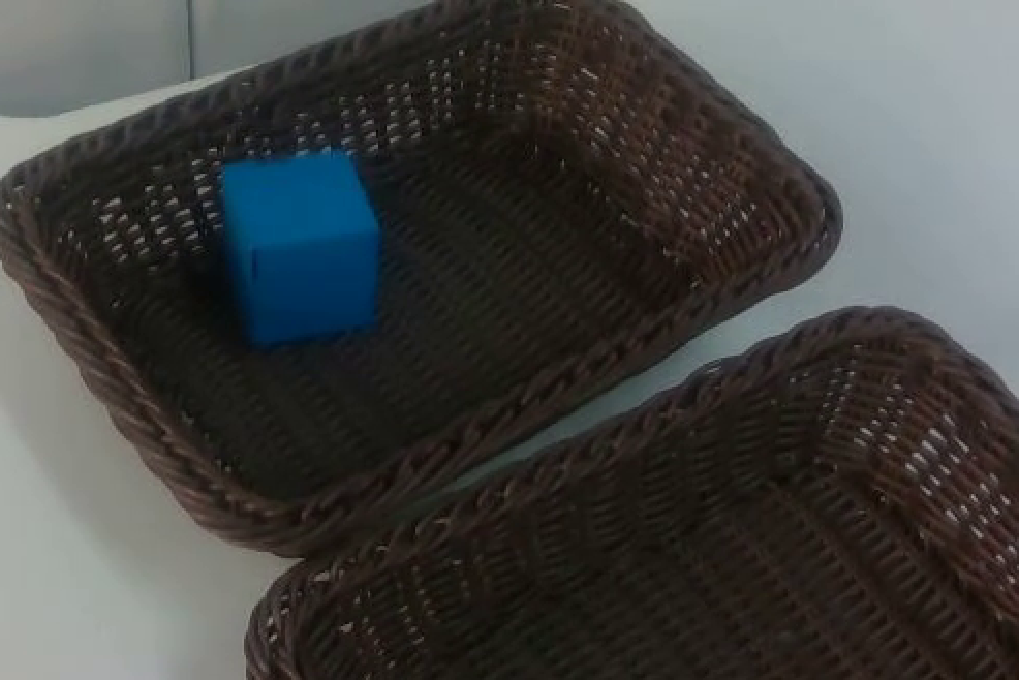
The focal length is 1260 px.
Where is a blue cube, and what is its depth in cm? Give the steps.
Location: (300, 220)
Edges: (292, 158), (314, 338)
Apparent span = sqrt((314 - 292)^2 + (338 - 158)^2) = 181 px
Physical span ≈ 6.9 cm
Distance from the camera = focal length * physical span / apparent span = 1260 * 6.9 / 181 = 48.0 cm
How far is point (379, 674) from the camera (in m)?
0.430
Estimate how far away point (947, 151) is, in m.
0.631
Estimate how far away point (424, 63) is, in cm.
54.2
